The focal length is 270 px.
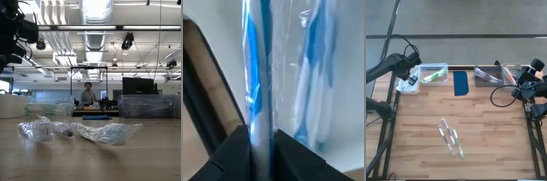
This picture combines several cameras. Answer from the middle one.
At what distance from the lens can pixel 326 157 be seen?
0.261 m

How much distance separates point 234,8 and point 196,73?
0.281 feet

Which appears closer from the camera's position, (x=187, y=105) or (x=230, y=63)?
(x=230, y=63)

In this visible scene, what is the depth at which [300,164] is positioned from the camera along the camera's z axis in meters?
0.075

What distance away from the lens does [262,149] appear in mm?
90

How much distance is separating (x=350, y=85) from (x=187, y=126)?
18.1cm

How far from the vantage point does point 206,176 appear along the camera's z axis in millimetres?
65

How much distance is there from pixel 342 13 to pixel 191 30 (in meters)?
0.146

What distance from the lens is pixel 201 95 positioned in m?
0.278

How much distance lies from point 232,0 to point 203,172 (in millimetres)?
189

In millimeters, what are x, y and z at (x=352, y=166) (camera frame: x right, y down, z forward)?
(69, 68, 257)

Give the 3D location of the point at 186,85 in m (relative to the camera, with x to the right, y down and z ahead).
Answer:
(-0.091, -0.006, 0.275)

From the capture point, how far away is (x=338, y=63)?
244 millimetres

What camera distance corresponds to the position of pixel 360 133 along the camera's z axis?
0.818ft

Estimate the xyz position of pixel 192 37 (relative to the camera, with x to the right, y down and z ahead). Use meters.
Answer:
(-0.084, -0.055, 0.276)

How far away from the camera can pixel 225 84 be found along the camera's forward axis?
27.3 centimetres

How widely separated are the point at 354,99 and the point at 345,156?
0.175 ft

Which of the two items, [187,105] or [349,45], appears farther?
[187,105]

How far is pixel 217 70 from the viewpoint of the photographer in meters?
0.273
